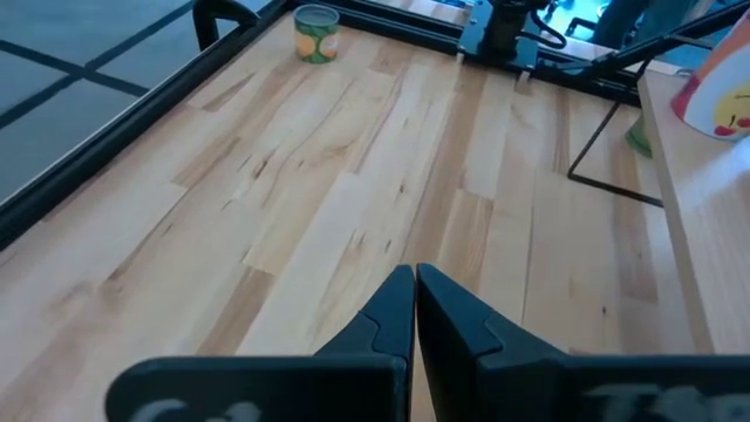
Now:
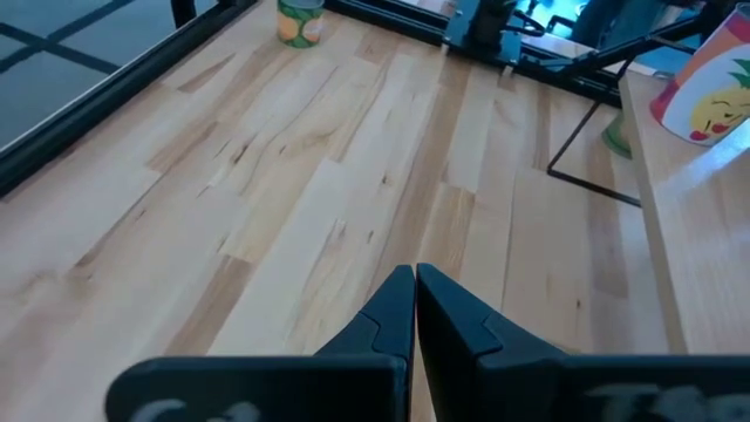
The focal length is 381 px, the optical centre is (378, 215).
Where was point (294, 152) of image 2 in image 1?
[313, 165]
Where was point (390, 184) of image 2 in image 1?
[408, 193]
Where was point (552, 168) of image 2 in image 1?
[573, 171]
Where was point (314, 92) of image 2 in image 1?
[331, 105]
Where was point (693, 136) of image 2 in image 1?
[718, 132]
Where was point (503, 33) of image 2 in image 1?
[518, 39]
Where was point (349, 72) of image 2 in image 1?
[365, 84]
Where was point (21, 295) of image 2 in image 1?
[60, 307]
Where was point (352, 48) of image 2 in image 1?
[367, 61]
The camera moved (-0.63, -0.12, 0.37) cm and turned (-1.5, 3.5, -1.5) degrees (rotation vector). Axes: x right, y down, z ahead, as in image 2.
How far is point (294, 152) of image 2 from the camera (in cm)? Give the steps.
Same point in image 1: (313, 165)
Lens distortion: small
Without the rotation = (313, 165) rotated by (1.5, -3.5, 1.5) degrees = (290, 152)
Parallax in x = 290 - 294 = -4 px, too small to triangulate
Depth by eye: about 42.5 cm
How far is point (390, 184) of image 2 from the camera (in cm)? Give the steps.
Same point in image 1: (408, 193)
Lens distortion: small
Without the rotation = (408, 193) rotated by (1.5, -3.5, 1.5) degrees = (385, 184)
Parallax in x = 385 - 390 = -5 px, too small to triangulate
Depth by eye: about 42.3 cm
